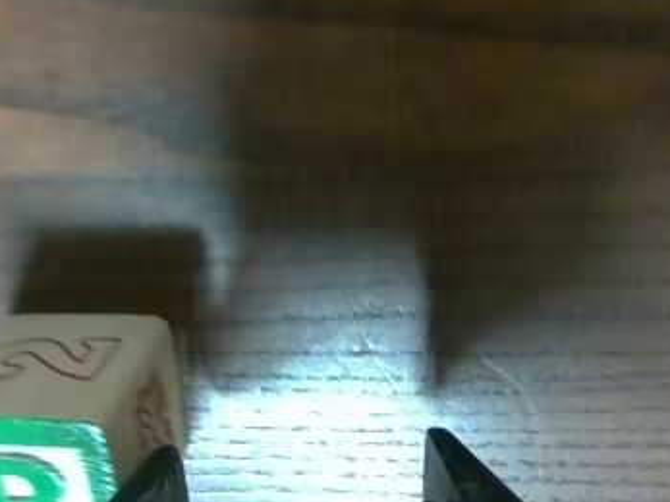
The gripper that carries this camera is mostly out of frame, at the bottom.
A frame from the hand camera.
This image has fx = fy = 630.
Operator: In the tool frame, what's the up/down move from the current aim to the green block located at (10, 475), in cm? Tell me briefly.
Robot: You need 1.0 cm up.
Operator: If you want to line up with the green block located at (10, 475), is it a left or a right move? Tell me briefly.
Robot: Hmm, left.
